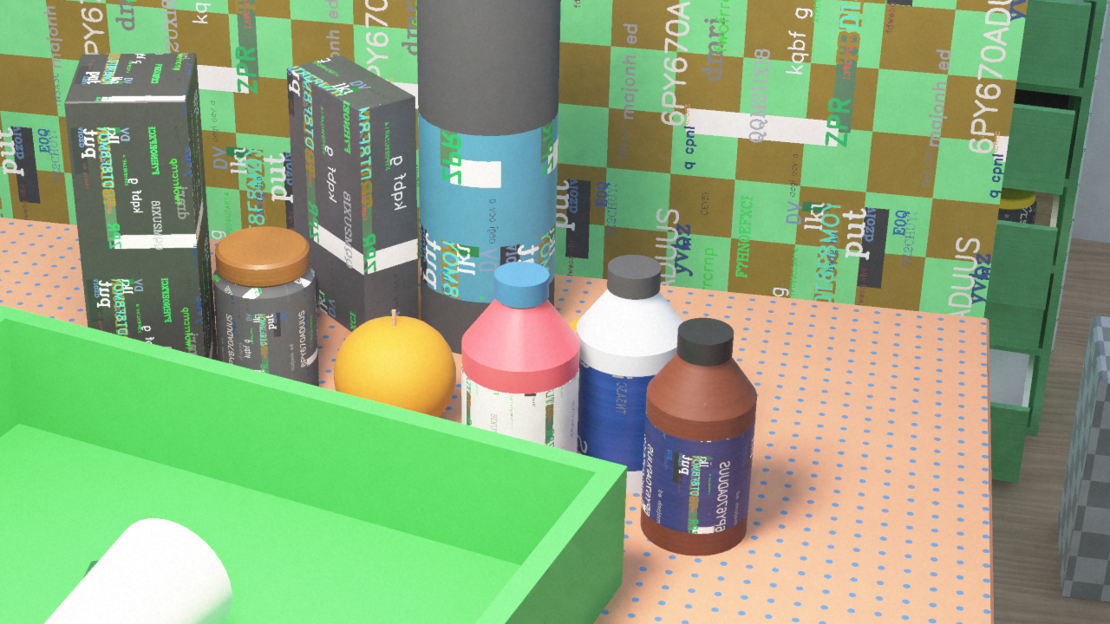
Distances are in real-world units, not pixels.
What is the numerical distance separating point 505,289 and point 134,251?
223mm

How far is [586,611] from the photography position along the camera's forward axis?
3.349 feet

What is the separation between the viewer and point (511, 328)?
1.07 metres

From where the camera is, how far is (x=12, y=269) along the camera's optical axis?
1375mm

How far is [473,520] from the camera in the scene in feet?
3.53

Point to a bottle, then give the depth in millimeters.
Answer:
(623, 362), 1104 millimeters

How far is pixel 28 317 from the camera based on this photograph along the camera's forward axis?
1.16 metres

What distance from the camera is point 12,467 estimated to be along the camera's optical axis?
3.773 ft

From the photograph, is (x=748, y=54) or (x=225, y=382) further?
(x=748, y=54)

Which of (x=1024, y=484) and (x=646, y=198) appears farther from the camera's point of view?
(x=1024, y=484)

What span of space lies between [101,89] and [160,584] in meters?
0.30

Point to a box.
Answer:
(355, 188)

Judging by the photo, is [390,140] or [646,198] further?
[646,198]

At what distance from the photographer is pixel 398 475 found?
1.08m

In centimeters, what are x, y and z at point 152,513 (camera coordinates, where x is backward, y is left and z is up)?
(-111.2, 22.6, -11.3)

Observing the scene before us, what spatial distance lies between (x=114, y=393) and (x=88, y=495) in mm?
62

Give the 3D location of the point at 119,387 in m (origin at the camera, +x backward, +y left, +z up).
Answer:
(-1.144, 0.251, -0.044)

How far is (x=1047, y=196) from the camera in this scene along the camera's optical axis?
2.78m

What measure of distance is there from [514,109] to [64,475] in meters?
0.34
